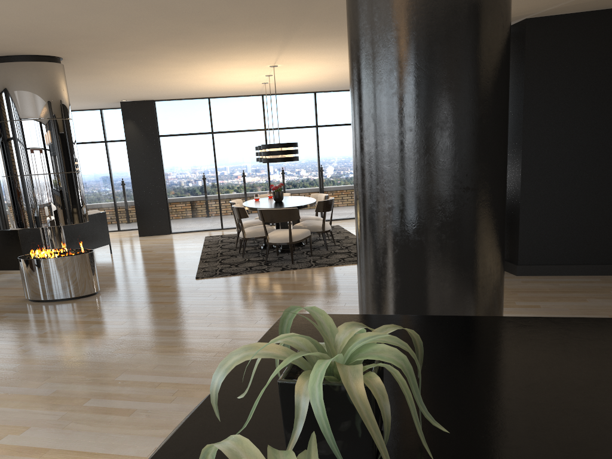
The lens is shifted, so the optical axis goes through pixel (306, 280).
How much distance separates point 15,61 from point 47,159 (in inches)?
41.4

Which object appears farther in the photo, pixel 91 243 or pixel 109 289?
pixel 91 243

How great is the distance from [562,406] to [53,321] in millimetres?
5487

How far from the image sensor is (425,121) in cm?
231

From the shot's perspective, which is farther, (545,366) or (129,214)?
(129,214)

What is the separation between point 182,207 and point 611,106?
8212mm

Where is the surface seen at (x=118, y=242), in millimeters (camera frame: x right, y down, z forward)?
(-3749, -743, 10556)

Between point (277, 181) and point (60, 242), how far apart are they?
19.2 feet

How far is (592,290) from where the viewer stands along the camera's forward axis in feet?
17.5

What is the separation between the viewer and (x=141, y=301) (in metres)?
6.04

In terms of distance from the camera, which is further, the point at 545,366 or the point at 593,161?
the point at 593,161

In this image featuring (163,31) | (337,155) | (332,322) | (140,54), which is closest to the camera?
(332,322)

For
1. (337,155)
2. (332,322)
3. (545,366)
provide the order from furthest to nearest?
(337,155), (545,366), (332,322)

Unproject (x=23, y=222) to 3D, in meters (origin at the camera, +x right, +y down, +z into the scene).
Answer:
(-3.24, -0.67, 6.05)

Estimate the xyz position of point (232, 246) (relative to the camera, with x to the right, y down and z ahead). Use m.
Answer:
(-1.27, -0.58, 9.17)

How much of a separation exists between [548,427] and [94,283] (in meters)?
6.29

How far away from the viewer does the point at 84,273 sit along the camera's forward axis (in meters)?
6.32

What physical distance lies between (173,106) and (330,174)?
11.6 feet

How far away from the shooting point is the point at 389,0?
2209 mm

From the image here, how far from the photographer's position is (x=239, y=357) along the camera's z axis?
0.84 meters

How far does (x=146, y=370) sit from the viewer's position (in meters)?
4.05

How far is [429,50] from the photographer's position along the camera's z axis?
2.25 m

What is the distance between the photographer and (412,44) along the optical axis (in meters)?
2.24
